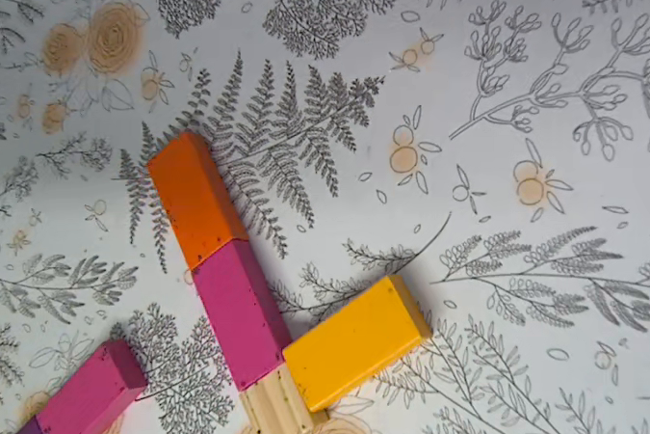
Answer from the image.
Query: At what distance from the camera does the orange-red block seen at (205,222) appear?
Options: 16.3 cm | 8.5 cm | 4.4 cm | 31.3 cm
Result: 31.3 cm
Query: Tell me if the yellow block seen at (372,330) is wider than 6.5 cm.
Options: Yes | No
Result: No
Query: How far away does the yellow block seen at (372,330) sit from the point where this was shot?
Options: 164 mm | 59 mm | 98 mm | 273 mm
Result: 273 mm
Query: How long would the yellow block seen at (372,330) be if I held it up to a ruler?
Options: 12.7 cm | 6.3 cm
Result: 6.3 cm
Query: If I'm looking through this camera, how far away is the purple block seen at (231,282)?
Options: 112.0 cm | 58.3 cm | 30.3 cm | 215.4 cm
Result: 30.3 cm
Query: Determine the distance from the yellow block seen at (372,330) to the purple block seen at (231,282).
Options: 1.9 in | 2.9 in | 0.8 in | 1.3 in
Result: 2.9 in
